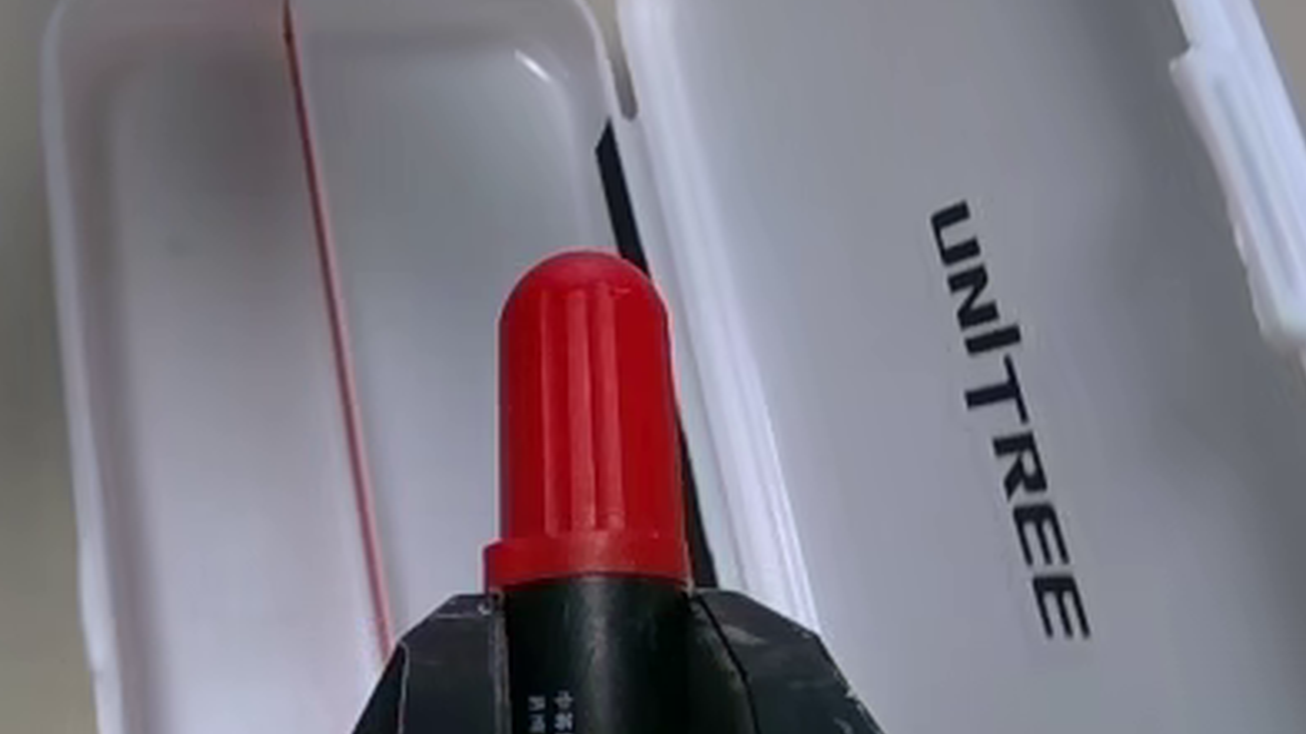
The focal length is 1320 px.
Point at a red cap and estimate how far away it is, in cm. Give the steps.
Pixel: (589, 416)
Edges: (500, 421), (676, 415)
Size in pixels = √((676 − 500)² + (421 − 415)²) = 176 px
Actual size ≈ 1.7 cm
Depth = focal length × actual size ÷ size in pixels = 1320 × 1.7 ÷ 176 = 12.8 cm
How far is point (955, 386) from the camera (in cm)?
15.6
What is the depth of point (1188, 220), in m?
0.123
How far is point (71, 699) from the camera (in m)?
0.175
